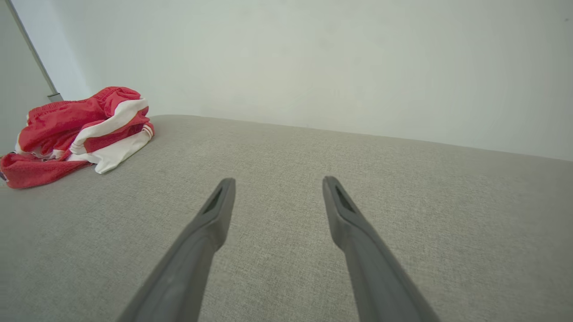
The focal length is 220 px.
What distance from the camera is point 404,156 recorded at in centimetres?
33.0

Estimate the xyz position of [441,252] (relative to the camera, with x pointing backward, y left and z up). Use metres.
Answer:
(-0.193, -0.139, -0.067)

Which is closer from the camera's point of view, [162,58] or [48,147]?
[48,147]

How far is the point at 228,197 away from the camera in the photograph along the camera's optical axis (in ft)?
0.321

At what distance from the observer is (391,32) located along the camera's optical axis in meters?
0.470

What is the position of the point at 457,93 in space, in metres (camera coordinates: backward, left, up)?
(-0.481, -0.385, 0.192)

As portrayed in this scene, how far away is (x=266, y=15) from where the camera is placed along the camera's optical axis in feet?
1.784

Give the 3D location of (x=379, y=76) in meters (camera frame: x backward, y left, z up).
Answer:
(-0.522, -0.223, 0.246)

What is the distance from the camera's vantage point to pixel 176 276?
6.2 centimetres

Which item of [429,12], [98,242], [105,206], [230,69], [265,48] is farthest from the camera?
[230,69]

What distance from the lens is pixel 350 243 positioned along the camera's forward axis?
0.079 m

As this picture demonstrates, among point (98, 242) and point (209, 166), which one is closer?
point (98, 242)

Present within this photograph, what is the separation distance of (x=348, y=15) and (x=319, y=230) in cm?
50.5

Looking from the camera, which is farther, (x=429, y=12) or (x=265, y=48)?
(x=265, y=48)

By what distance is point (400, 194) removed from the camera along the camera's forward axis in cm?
25.5

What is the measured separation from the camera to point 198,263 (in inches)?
2.75

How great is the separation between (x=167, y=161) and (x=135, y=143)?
9.6 centimetres

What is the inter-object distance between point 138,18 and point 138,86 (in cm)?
24.2

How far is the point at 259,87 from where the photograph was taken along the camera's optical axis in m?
0.650

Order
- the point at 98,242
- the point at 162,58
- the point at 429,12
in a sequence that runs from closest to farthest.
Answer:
the point at 98,242 < the point at 429,12 < the point at 162,58

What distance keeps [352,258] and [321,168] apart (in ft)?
0.772

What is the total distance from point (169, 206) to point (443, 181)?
34.2 centimetres

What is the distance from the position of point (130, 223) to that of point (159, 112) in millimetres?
758
